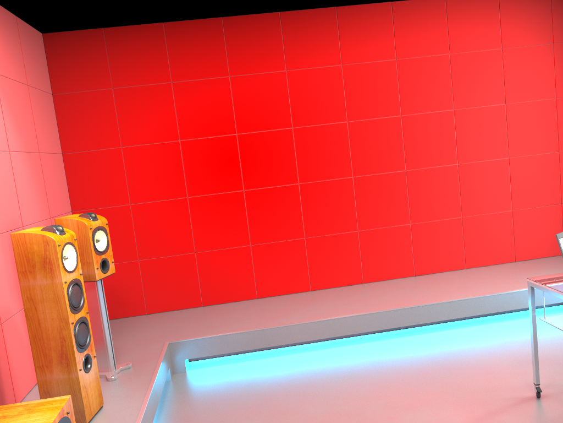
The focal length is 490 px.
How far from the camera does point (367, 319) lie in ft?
12.3

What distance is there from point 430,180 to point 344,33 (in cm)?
154

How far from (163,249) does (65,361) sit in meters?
1.89

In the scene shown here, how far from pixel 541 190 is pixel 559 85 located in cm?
99

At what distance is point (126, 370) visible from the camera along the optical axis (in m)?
3.19

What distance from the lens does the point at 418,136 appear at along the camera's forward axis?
4.47m

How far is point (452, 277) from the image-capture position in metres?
4.41

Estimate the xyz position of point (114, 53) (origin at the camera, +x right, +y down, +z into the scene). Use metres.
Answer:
(-1.41, -1.33, 4.13)

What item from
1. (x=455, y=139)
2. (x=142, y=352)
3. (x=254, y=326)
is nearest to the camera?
(x=142, y=352)

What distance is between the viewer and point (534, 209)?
183 inches

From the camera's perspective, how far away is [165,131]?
13.9 ft

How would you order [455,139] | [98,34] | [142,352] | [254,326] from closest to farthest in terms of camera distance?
[142,352] → [254,326] → [98,34] → [455,139]

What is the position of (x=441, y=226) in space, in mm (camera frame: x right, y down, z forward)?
(1504, 142, 4577)

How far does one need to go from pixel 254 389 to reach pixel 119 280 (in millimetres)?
1750

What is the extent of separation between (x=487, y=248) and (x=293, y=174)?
1.99 meters

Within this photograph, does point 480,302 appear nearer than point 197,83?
Yes

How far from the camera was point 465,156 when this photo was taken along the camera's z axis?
4532mm

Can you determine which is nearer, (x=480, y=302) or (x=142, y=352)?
(x=142, y=352)

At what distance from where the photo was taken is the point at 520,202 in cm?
463

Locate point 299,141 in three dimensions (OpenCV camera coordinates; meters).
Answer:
(0.16, -0.62, 4.36)

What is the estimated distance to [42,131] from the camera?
378 cm

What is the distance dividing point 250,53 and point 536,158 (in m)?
2.84

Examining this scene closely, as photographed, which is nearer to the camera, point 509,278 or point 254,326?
point 254,326
